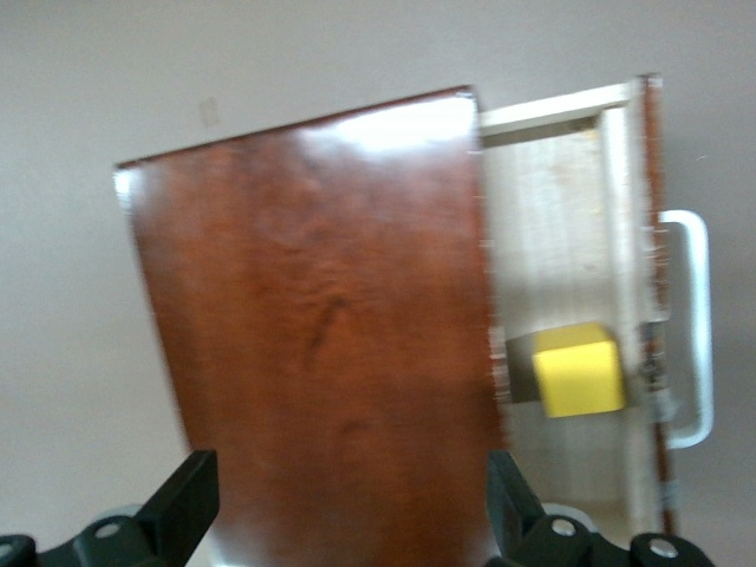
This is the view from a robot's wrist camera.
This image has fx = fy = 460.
From the camera's angle, does the white handle head right if it's pushed at the small bright yellow cube at (x=575, y=357)?
(A) no
(B) yes
(A)
Which side of the small bright yellow cube at (x=575, y=357) is the white handle on, right or left?
(A) right
(B) left
(A)
